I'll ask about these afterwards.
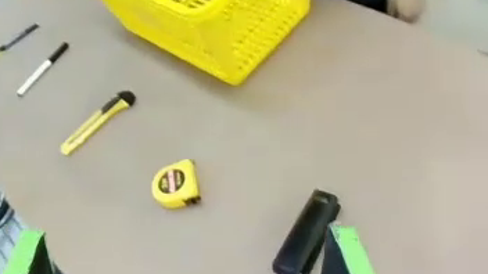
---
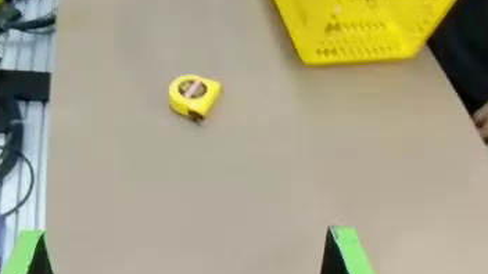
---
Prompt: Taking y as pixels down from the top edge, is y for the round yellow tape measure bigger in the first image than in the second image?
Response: yes

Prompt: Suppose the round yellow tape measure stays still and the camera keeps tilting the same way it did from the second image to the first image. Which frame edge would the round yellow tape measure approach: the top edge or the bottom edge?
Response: the bottom edge

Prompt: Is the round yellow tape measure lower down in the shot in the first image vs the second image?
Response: yes

